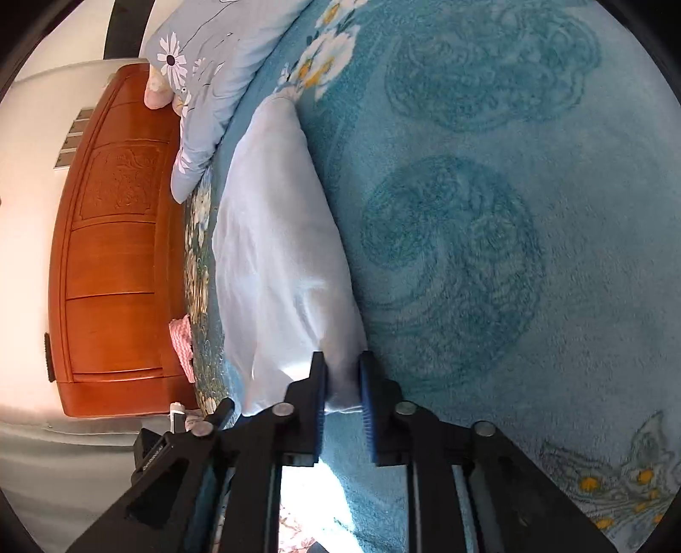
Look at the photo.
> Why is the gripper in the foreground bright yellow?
It isn't yellow; it's black.
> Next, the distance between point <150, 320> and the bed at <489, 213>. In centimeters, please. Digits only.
96.3
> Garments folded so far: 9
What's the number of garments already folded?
9 garments.
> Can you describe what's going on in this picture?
A black two-fingered gripper is at the edge of a piece of pale cloth lying on a blue patterned bed cover, with a reddish-brown wooden headboard off to the left.
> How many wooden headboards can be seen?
Just one.
